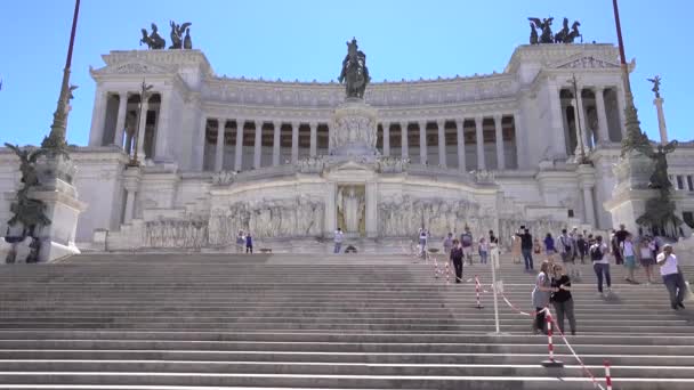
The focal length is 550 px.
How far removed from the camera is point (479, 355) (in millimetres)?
9398

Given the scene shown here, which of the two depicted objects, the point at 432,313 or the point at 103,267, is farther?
the point at 103,267

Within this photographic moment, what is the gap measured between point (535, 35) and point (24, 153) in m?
59.7

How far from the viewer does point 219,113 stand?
66.6m

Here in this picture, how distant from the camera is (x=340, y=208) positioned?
99.0 ft

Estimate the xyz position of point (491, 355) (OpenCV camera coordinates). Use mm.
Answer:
(2484, 2759, 9414)

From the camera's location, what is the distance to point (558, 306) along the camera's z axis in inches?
422

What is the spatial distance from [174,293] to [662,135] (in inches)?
2128

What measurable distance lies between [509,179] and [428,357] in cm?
4083

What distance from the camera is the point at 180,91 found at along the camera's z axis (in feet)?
205

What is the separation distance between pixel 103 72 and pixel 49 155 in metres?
43.4

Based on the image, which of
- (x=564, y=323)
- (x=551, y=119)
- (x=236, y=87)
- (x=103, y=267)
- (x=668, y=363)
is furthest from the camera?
(x=236, y=87)

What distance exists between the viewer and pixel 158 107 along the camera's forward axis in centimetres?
6325

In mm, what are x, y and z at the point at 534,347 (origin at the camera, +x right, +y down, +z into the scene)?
(3348, 2717, 9758)

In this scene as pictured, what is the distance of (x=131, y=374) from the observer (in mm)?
8695

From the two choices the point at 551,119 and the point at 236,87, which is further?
the point at 236,87

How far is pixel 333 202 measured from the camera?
30.0 m

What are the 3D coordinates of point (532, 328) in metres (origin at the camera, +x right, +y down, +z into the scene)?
(3.76, 2.72, 11.09)

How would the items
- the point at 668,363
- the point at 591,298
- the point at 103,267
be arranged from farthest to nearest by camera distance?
the point at 103,267 → the point at 591,298 → the point at 668,363

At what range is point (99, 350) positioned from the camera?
32.8 ft

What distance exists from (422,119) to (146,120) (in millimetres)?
33423

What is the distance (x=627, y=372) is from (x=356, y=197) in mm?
22228

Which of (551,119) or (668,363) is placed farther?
(551,119)
